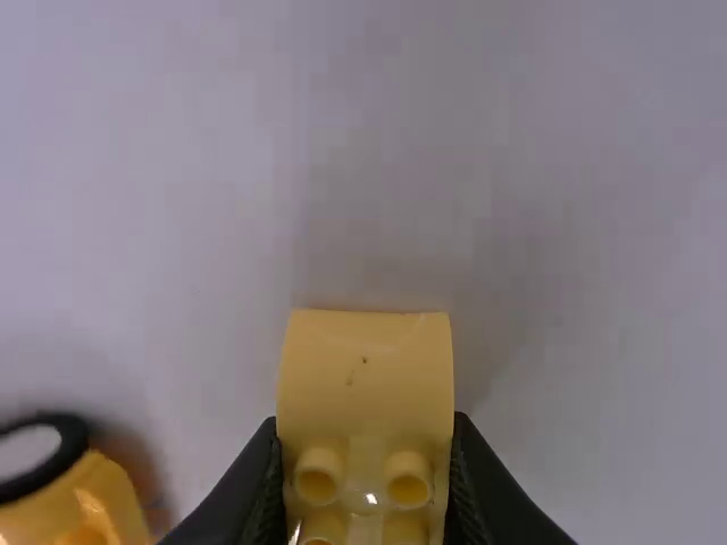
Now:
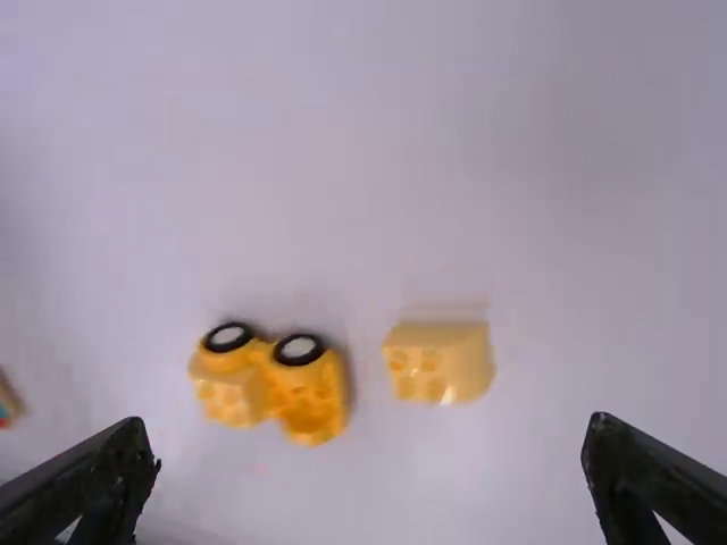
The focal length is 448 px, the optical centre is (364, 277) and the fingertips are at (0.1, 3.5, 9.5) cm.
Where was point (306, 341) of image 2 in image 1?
[43, 433]
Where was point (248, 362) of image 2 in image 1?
out of view
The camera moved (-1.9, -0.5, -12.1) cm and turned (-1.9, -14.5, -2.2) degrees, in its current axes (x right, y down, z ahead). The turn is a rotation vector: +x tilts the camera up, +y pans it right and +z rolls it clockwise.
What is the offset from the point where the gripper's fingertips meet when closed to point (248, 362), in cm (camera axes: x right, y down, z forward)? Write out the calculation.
In image 1: out of view, so can't triangulate
Depth ≈ 25.0 cm
Right of the camera = (x - centre x) * depth / focal length = (248 - 364) * 25.0 / 448 = -6.5 cm
Down from the camera = (y - centre y) * depth / focal length = (362 - 277) * 25.0 / 448 = 4.7 cm
Offset = (right, down, depth) - fingertips = (-6.5, 4.7, 25.0) - (0.1, 3.5, 9.5) = (-6.6, 1.2, 15.5) cm
If I closed now, would that point be between the fingertips? no
